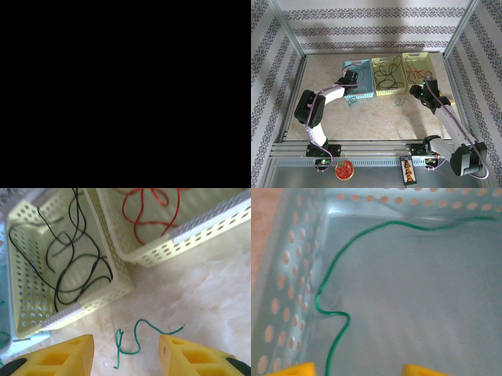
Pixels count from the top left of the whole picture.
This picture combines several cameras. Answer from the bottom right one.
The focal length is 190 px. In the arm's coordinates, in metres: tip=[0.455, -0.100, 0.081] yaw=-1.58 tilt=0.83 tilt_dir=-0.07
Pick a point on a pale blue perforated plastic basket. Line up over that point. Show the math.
Pale blue perforated plastic basket: pixel (285, 287)
Going straight down, the gripper lands at: (353, 374)
Offset right in the image ≈ -0.042 m
Offset up in the image ≈ 0.046 m
Image right, in the arm's axes = (cos(yaw), sin(yaw)) = (cos(-1.58), sin(-1.58)) = (-0.009, -1.000)
Image up, in the arm's axes = (-sin(yaw), cos(yaw)) = (1.000, -0.009)
Move = offset right × image right + offset up × image up = -0.042 × (-0.009, -1.000) + 0.046 × (1.000, -0.009) = (0.046, 0.042) m
Target = tip + move = (0.455, -0.100) + (0.046, 0.042) = (0.501, -0.058) m
Length of the move = √(0.046² + 0.042²) = 0.062 m
Lined up before moving (within 0.02 m)? 0.062 ≥ 0.02, so no
